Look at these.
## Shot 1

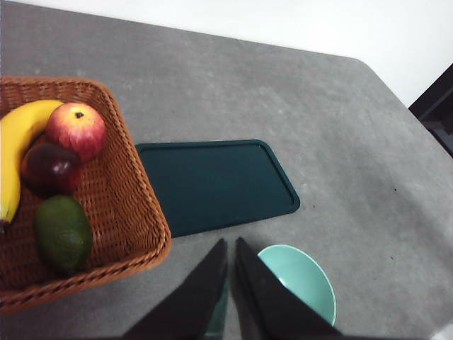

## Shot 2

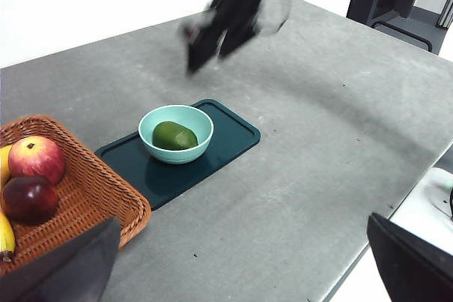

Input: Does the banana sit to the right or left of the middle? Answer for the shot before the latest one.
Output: Left.
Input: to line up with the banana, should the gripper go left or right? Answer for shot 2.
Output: Left.
